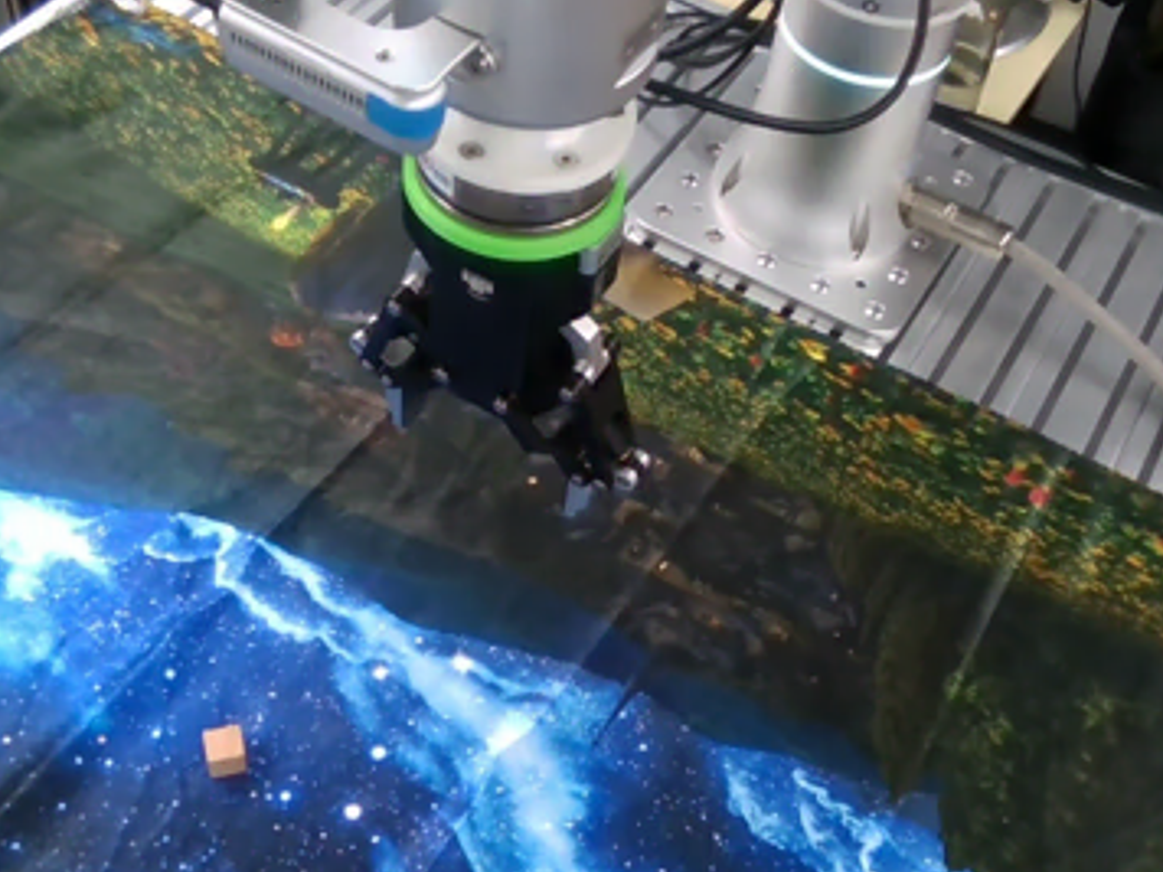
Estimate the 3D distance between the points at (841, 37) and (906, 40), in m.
0.043
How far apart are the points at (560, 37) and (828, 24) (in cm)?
56.4
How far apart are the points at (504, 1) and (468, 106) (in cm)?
4.7
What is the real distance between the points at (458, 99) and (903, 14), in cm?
55.4
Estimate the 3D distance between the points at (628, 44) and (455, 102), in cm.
6.3
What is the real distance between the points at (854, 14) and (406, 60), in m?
0.542
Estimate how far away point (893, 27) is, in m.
0.983
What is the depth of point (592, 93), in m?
0.512
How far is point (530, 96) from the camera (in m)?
0.506
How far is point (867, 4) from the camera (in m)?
0.973
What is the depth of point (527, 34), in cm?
48.6
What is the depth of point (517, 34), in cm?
48.6
